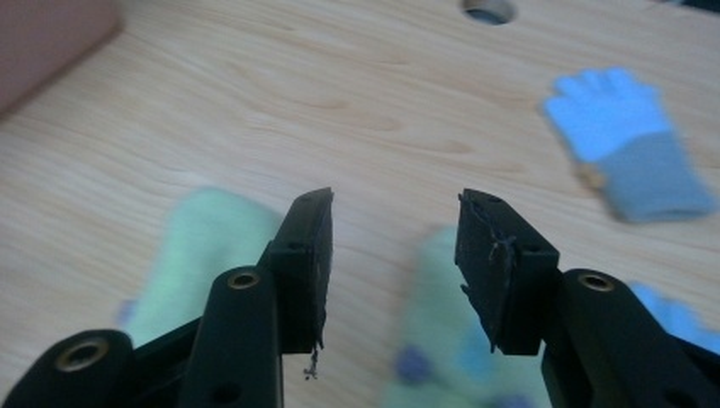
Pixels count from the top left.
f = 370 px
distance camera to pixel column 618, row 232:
21.8 cm.
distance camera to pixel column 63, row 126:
24.2 cm.
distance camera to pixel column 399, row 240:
21.1 cm.
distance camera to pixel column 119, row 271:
19.6 cm.
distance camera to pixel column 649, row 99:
25.9 cm.
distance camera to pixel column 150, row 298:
17.2 cm.
